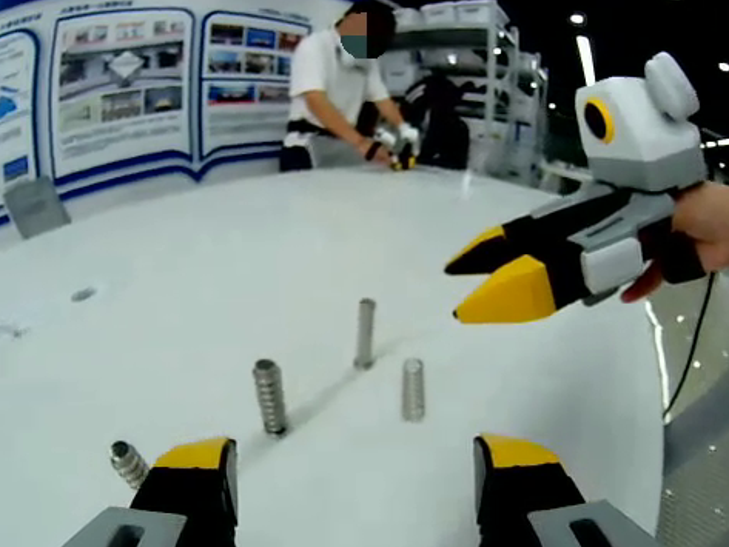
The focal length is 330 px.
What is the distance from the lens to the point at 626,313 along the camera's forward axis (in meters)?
0.349

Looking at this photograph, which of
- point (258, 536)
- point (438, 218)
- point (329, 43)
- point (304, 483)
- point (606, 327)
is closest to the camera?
point (258, 536)

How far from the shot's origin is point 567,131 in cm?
369.4

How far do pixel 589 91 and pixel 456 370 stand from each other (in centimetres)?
22.7

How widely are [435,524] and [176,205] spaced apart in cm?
86.6

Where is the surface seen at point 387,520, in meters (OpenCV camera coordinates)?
(0.014, 0.131, 0.138)

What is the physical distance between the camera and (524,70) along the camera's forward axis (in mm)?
2622

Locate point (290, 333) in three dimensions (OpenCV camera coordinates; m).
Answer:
(-0.068, 0.055, 0.290)

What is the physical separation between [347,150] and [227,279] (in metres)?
1.260

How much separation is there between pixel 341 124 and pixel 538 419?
1279 millimetres

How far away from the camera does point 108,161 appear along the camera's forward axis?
1452mm

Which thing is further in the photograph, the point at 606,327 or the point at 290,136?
the point at 290,136

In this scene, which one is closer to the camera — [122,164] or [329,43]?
[329,43]

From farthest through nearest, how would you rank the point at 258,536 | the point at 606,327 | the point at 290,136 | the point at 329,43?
the point at 290,136 > the point at 329,43 > the point at 606,327 > the point at 258,536

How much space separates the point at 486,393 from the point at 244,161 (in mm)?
2443

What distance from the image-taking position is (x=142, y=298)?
32.4 cm

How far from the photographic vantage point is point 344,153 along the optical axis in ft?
4.839

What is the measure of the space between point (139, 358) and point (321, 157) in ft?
4.321

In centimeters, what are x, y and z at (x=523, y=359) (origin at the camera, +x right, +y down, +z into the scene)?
(14.6, 7.7, 26.6)

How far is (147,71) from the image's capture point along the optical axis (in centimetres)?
140.4

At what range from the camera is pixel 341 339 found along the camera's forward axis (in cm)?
28.5

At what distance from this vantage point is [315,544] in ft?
0.398

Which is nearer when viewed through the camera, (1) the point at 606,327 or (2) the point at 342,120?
(1) the point at 606,327
